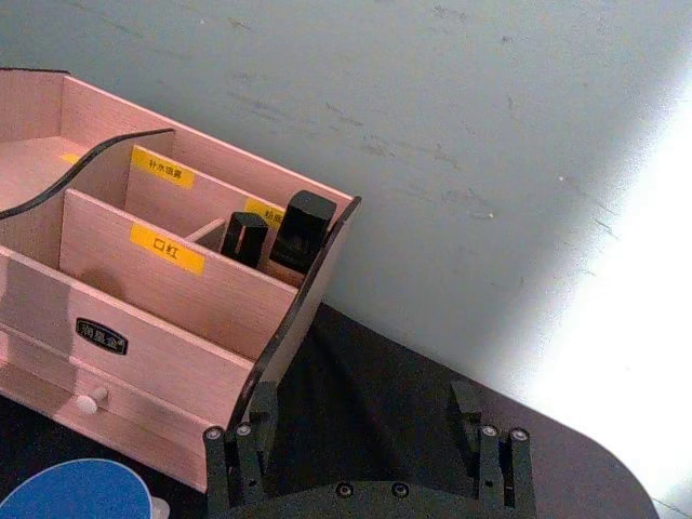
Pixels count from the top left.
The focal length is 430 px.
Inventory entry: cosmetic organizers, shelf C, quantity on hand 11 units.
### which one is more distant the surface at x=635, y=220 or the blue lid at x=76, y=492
The surface at x=635, y=220.

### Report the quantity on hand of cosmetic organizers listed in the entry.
The entry lists 11 units on hand.

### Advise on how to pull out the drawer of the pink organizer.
Grip the small round knob and pull it straight out gently while keeping the organizer steady.

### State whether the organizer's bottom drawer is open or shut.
Shut

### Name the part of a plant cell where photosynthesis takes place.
Photosynthesis takes place in the chloroplasts.

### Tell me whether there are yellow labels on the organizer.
Yes, several yellow labels are stuck on it.

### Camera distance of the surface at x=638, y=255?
36.6 cm.

